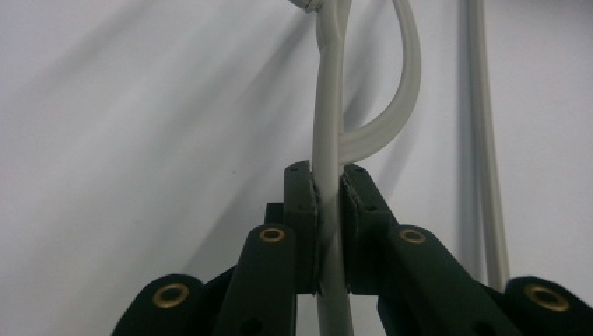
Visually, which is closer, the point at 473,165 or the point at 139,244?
the point at 139,244

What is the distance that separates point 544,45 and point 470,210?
0.417 ft

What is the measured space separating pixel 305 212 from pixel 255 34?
129 mm

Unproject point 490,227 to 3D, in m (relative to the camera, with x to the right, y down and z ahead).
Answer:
(0.086, 0.027, 0.133)

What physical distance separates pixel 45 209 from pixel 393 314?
141mm

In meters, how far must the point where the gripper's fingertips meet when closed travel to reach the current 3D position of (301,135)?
0.042

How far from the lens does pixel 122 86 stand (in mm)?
152

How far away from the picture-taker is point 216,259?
0.123 meters

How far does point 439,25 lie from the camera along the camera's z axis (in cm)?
18.4

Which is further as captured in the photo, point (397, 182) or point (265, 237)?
point (397, 182)

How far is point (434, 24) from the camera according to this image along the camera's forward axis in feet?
0.603

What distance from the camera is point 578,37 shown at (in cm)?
18.8

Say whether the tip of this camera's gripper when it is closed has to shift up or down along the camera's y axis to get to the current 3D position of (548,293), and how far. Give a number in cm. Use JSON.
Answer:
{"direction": "down", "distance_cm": 1.7}

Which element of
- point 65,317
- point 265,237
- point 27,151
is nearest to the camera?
point 265,237

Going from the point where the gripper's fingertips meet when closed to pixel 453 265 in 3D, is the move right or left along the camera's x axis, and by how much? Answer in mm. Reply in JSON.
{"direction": "right", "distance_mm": 22}

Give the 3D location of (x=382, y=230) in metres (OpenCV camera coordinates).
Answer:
(0.022, 0.016, 0.077)

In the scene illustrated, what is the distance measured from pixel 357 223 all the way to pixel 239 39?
0.437 ft

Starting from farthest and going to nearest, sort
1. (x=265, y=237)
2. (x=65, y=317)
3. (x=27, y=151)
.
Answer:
1. (x=27, y=151)
2. (x=65, y=317)
3. (x=265, y=237)

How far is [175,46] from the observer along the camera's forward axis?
0.164m

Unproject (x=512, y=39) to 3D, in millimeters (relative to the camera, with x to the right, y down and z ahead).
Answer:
(133, -78, 184)

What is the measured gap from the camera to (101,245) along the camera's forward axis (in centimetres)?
12.2

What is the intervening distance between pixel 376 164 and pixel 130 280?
4.57 inches

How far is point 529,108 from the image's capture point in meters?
0.164

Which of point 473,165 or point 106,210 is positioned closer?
point 106,210

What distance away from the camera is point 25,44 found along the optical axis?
0.519 ft

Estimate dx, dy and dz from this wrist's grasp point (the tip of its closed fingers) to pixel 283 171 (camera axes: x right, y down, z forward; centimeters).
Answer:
(-1.6, -0.5, 2.7)

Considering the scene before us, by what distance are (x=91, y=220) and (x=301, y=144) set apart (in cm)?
9.6
